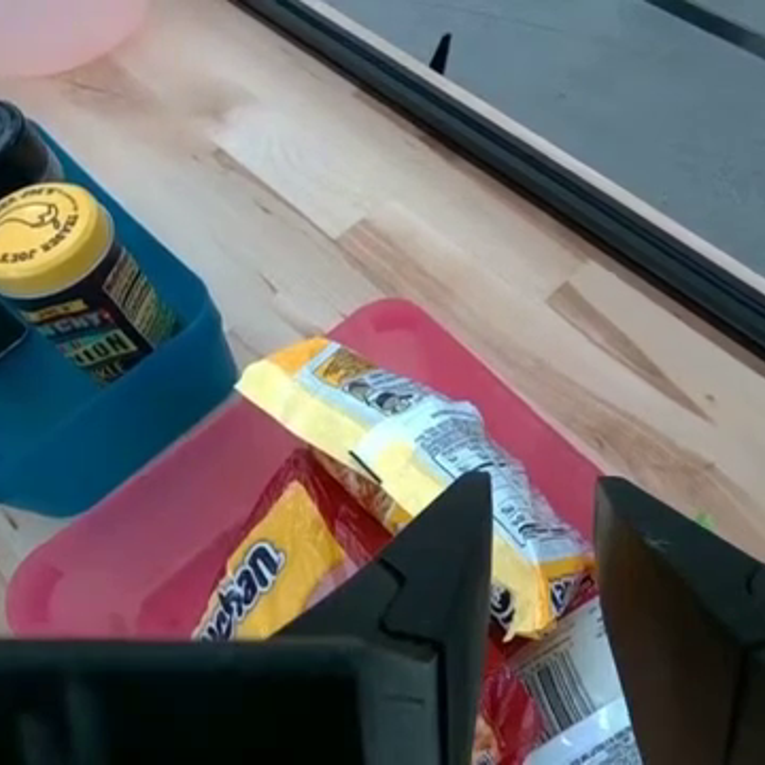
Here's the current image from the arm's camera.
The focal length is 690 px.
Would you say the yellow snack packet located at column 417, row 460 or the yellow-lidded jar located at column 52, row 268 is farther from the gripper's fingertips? yellow-lidded jar
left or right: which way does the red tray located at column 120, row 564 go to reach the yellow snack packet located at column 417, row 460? right
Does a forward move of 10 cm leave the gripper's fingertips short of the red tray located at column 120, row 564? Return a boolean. True
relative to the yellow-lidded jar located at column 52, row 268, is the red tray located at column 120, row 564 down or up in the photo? down
